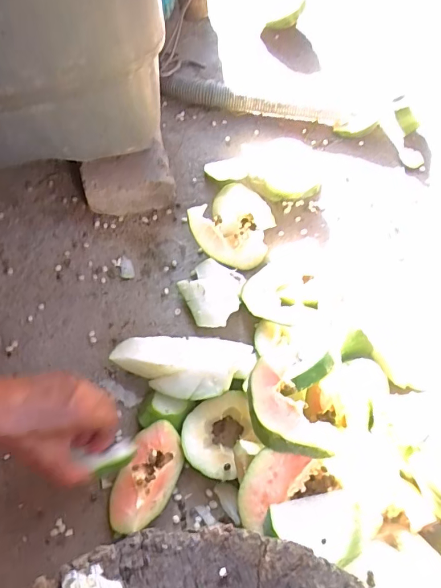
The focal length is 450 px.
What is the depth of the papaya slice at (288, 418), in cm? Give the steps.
Edges: (251, 372), (330, 456)
Actual size ≈ 9.1 cm
Size in the image = √((330 - 251)² + (456 - 372)²) = 115 px
Depth = focal length · actual size / size in the image = 450 · 9.1 / 115 = 35.6 cm
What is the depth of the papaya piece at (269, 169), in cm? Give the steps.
Edges: (205, 172), (320, 168)
Actual size ≈ 15.6 cm
Size in the image = √((320 - 205)² + (172 - 168)²) = 115 px
Depth = focal length · actual size / size in the image = 450 · 15.6 / 115 = 61.0 cm
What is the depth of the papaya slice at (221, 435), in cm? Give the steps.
Edges: (206, 399), (232, 480)
Actual size ≈ 7.8 cm
Size in the image = √((232 - 206)² + (480 - 399)²) = 85 px
Depth = focal length · actual size / size in the image = 450 · 7.8 / 85 = 41.3 cm
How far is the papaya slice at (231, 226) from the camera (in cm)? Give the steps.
Edges: (217, 192), (262, 263)
Actual size ≈ 9.9 cm
Size in the image = √((262 - 217)² + (263 - 192)²) = 84 px
Depth = focal length · actual size / size in the image = 450 · 9.9 / 84 = 53.0 cm
